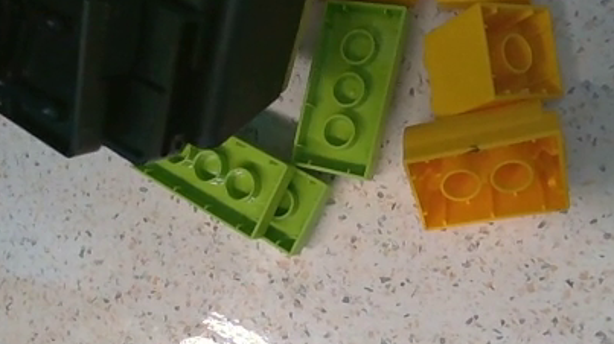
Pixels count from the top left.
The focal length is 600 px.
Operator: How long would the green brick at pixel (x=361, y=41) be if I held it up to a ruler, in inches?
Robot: Around 2.5 inches long.
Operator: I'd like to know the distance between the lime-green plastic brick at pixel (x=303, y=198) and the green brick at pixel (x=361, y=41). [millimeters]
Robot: 63 millimeters or so.
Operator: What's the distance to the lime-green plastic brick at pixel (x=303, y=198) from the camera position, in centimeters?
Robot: The depth is 23.4 centimeters.
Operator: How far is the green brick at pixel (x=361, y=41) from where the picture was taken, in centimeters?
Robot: Around 22.5 centimeters.
